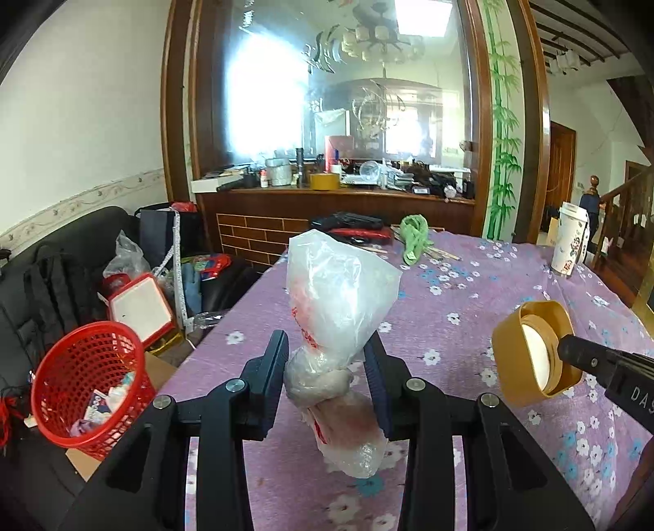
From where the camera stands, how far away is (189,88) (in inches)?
33.35

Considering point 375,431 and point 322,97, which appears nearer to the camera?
point 375,431

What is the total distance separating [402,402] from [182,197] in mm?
1531

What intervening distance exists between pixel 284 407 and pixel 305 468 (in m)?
0.070

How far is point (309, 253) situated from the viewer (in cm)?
9.5

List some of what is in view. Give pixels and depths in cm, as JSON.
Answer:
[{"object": "floral tablecloth", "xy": [470, 302], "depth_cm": 37.0}, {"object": "knotted plastic bag", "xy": [335, 311], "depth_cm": 9.0}]

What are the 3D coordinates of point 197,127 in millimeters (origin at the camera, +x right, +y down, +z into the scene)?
(-622, -705, 959)

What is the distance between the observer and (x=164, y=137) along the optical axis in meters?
1.015

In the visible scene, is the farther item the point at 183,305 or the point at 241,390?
the point at 183,305

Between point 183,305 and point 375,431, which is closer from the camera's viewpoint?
point 375,431

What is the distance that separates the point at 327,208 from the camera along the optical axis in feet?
2.830

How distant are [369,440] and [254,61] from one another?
1.424 m

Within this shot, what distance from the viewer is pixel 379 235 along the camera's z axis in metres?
0.573

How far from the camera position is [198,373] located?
250mm

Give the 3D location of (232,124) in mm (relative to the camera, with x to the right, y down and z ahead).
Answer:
(-486, -772, 1090)

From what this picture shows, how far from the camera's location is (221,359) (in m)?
0.274

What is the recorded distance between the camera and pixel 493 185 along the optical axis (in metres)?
0.807

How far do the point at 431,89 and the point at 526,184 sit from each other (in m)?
0.531
